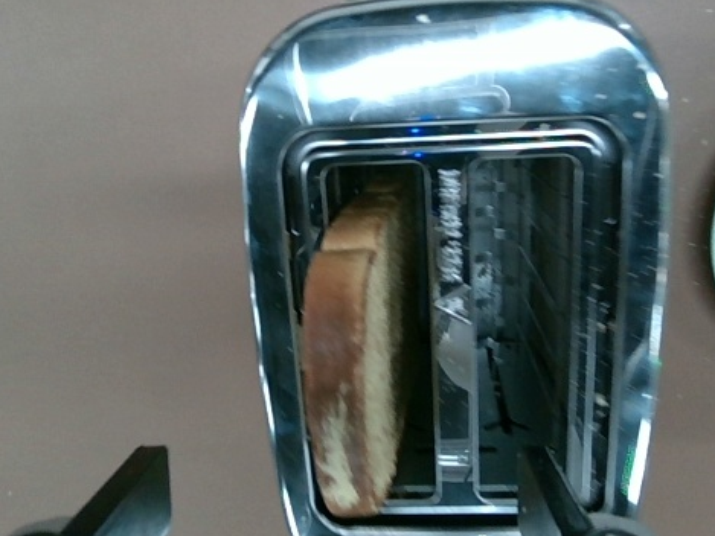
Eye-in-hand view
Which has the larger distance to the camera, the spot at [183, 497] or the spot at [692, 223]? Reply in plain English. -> That would be the spot at [183, 497].
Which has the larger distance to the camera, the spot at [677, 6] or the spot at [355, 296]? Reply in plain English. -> That would be the spot at [677, 6].
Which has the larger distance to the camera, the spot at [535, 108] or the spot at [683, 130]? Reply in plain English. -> That would be the spot at [683, 130].
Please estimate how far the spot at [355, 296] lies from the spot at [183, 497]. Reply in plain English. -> Looks like 37.3 cm.
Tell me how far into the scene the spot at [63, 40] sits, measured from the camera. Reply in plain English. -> Approximately 37.9 cm.
